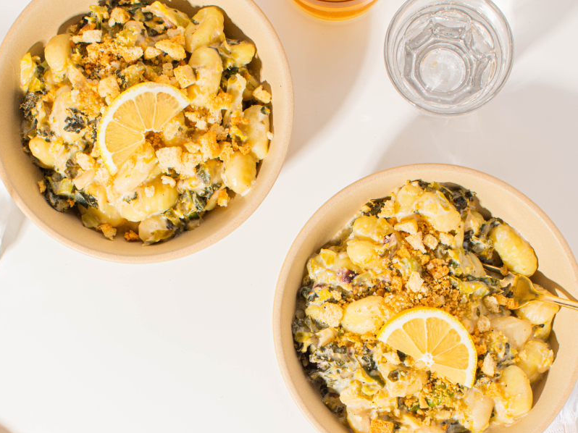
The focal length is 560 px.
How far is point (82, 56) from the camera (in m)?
0.360
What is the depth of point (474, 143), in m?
0.405
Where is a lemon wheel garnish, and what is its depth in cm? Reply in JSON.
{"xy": [434, 342], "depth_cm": 32.1}
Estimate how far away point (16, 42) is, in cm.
34.8
